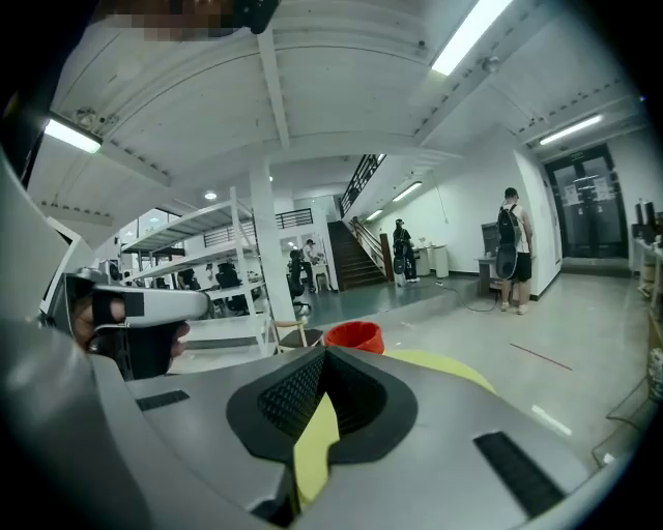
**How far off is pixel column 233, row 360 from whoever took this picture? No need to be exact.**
150 cm

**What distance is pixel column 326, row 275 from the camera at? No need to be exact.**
421 cm

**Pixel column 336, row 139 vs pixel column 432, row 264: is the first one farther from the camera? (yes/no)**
no

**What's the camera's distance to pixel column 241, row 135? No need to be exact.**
139 cm

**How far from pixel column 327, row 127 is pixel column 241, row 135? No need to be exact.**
108 cm

